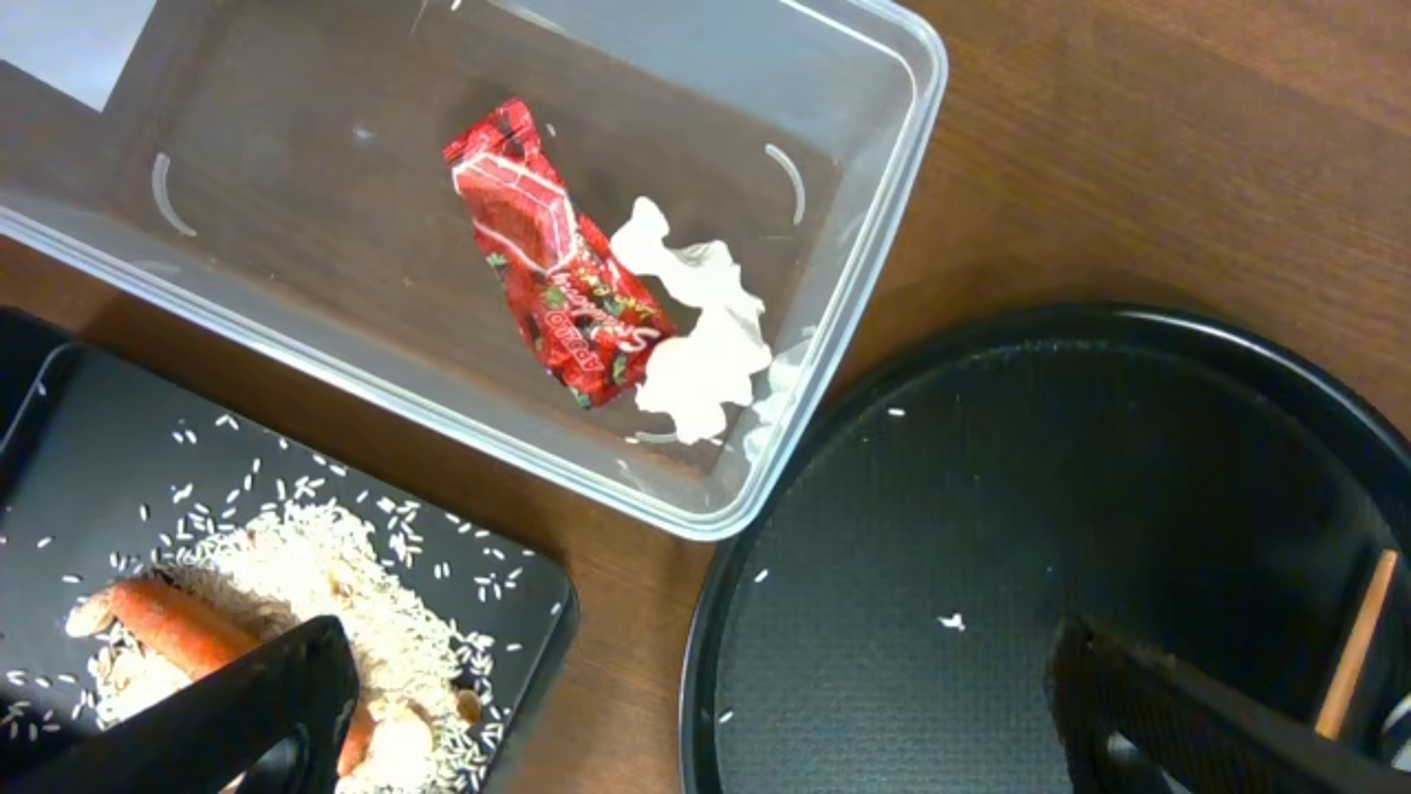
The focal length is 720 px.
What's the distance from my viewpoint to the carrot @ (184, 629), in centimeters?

28.9 cm

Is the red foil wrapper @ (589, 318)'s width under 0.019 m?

no

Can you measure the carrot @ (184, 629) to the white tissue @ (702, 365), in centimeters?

23.7 cm

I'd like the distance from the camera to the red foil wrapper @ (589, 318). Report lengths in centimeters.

31.2 cm

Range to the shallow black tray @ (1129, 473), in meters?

0.326 m

